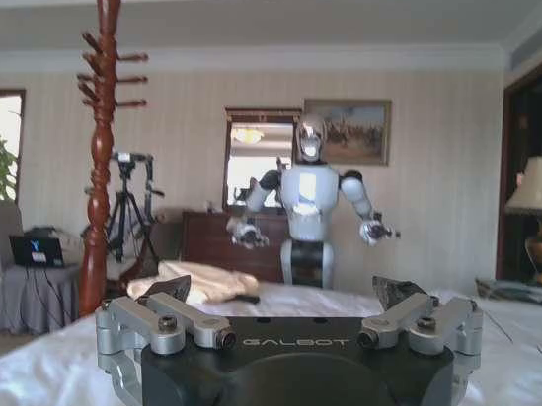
The point at [196, 89] sits 3.86 m from the camera.
The 3D distance between the point at [395, 95] and the point at [521, 97] comes to 1.01 m.
The depth of the point at [456, 65] is 3.46 m.
